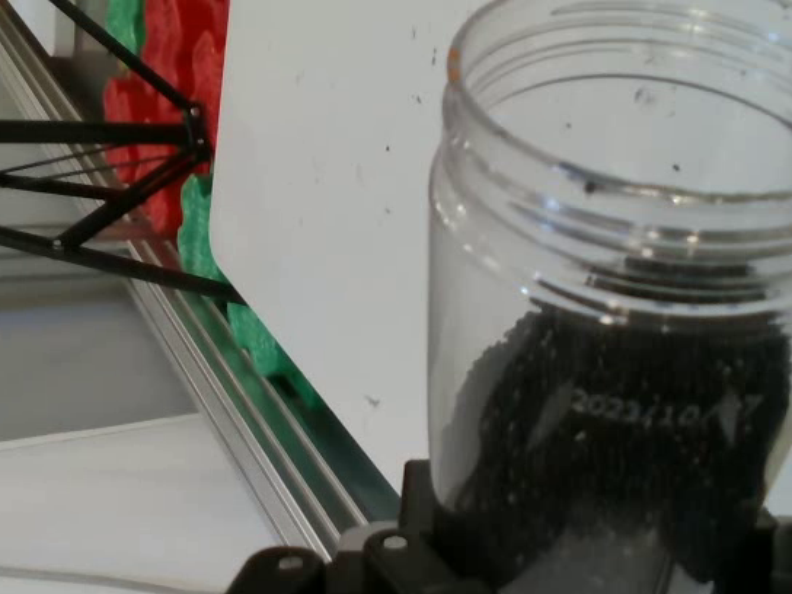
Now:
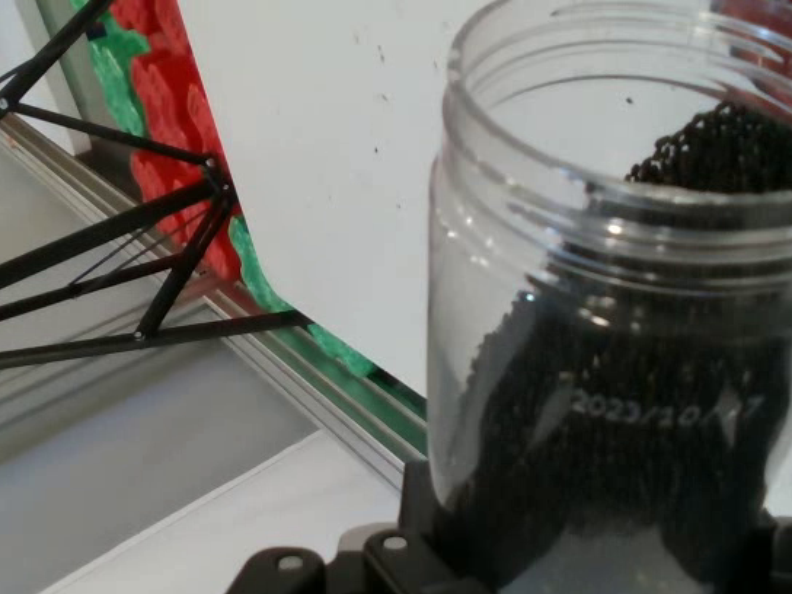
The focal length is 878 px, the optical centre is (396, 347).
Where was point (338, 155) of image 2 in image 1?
[345, 142]
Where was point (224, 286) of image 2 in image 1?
[153, 240]
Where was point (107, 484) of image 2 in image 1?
out of view
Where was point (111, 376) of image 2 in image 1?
[0, 282]
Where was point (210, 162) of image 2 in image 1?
[195, 111]
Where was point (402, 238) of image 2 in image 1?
[378, 244]
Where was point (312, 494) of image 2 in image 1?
[167, 472]
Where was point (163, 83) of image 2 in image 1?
[177, 20]
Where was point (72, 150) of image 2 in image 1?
[51, 50]
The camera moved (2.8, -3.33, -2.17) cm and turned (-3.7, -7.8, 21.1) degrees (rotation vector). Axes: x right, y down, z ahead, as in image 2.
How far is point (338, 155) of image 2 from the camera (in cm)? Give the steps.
In image 1: (345, 142)
Lens distortion: small
Corrected for the turn = (345, 142) rotated by (3.7, 7.8, -21.1) degrees = (380, 94)
Parallax in y = 94 - 155 = -61 px
Pixels from centre = 94 - 347 = -253 px
Depth = (focal length * move down - pixels from centre * move ahead) / parallax = (878 * (-3.33) - (-253) * (-2.17)) / (-61) = (-2923.74 - 549.01) / (-61) = -3472.75 / (-61) = 56.9 cm
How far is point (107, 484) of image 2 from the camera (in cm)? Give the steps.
In image 1: out of view, so can't triangulate
Depth by eye: about 92.1 cm
